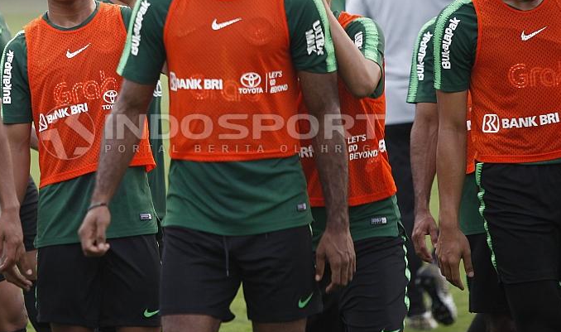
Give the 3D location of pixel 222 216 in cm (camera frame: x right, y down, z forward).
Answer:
(-22, 19, 947)

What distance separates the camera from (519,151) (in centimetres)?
1046

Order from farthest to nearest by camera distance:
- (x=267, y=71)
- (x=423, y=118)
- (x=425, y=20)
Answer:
1. (x=425, y=20)
2. (x=423, y=118)
3. (x=267, y=71)

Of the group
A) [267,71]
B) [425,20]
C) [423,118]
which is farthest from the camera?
[425,20]

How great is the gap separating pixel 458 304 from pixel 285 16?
907 cm

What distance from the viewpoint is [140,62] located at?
9.66 metres

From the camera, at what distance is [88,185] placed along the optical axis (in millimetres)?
10742

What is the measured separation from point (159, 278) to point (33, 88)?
1.00m

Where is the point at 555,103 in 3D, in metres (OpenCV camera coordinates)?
(1.13, -0.26, 10.36)

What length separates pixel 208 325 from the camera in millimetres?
9396

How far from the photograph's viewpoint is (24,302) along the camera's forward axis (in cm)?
1184

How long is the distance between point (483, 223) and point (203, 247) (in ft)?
7.41

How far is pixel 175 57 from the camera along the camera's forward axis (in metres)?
9.59

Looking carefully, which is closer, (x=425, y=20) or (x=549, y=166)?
(x=549, y=166)

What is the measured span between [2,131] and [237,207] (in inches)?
54.5

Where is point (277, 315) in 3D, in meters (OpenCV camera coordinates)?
(-0.01, 0.56, 9.49)

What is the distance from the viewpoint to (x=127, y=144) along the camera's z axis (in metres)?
9.77

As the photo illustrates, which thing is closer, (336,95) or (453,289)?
(336,95)

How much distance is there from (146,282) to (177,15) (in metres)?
1.58

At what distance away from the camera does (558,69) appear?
33.9ft

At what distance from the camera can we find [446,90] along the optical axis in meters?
10.5

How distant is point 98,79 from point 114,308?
982 mm

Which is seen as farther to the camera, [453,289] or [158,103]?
[453,289]
